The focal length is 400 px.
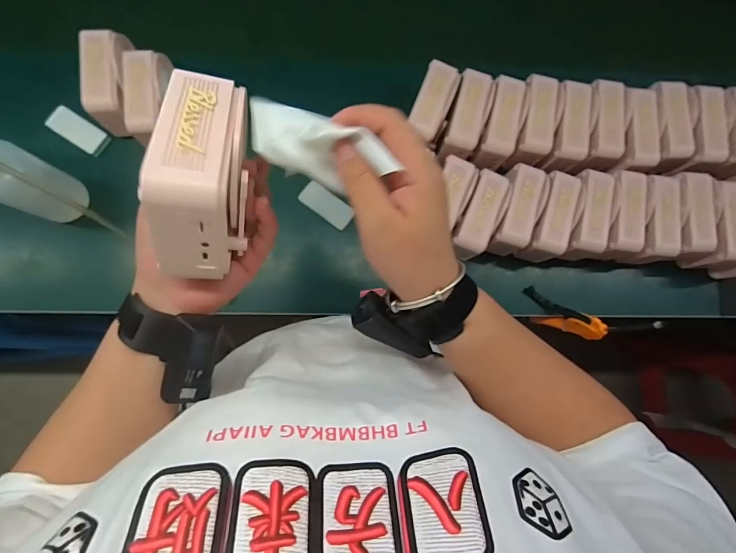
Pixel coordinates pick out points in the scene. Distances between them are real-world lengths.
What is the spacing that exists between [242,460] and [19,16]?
4.505ft

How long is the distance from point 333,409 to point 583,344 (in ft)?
4.401

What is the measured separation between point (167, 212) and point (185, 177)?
0.081ft

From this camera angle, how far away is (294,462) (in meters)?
0.210

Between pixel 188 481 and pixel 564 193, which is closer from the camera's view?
pixel 188 481

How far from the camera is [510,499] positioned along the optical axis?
0.196m

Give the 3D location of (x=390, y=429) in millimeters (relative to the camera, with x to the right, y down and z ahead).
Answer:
(13, 89, 231)

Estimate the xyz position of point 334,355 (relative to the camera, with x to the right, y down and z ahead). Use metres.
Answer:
(-0.030, 0.070, 0.355)

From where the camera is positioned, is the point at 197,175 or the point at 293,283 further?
the point at 293,283

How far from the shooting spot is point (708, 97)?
24.36 inches

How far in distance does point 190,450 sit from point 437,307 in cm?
17.1

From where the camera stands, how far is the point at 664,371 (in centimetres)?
109.5

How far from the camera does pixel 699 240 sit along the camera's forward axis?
0.588m

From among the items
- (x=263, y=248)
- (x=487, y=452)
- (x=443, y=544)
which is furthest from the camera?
(x=263, y=248)

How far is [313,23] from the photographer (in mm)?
964

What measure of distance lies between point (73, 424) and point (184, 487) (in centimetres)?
18.0

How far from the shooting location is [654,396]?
116.1cm

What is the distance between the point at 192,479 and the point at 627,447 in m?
0.287

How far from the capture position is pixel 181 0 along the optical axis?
0.866 meters

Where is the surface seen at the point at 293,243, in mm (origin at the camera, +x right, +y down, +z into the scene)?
(-122, -54, 661)

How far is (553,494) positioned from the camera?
0.675ft

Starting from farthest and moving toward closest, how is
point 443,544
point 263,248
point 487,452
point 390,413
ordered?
1. point 263,248
2. point 390,413
3. point 487,452
4. point 443,544
